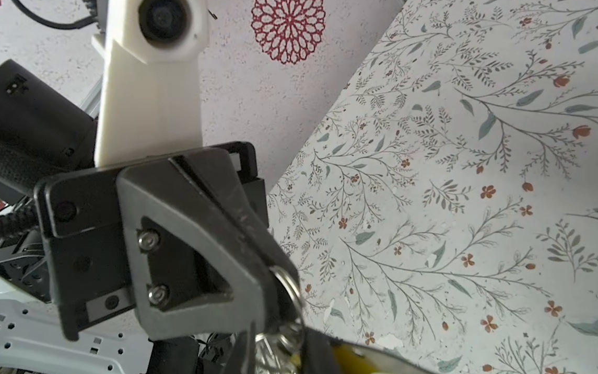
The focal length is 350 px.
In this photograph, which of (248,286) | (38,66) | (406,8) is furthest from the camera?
(406,8)

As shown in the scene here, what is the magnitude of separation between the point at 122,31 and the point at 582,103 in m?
0.456

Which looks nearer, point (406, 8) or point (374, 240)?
point (374, 240)

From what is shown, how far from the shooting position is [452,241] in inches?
16.46

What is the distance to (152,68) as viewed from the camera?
0.461ft

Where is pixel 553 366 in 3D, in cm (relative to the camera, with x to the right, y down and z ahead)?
(20.6, 13.4, 31.1)

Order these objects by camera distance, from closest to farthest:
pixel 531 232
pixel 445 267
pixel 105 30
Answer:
pixel 105 30
pixel 531 232
pixel 445 267

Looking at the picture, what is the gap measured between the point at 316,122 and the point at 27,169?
0.676m

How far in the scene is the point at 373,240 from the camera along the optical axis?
19.57 inches

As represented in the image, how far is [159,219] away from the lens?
0.122 metres

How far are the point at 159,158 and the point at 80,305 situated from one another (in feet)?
0.215

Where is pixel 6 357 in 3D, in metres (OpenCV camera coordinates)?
(-0.313, 0.167, 0.375)

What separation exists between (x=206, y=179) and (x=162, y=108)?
4.2 centimetres

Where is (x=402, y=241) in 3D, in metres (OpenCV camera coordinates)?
(0.131, 0.062, 0.465)

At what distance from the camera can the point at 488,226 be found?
399 millimetres

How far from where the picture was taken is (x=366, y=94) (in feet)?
2.197

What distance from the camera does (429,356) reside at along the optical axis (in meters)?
0.380

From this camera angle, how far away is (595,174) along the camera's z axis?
35.1 cm

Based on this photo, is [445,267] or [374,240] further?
[374,240]

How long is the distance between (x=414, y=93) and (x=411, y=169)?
145mm

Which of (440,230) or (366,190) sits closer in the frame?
(440,230)

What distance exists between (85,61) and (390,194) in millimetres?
550

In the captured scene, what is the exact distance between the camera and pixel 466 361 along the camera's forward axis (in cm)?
35.5
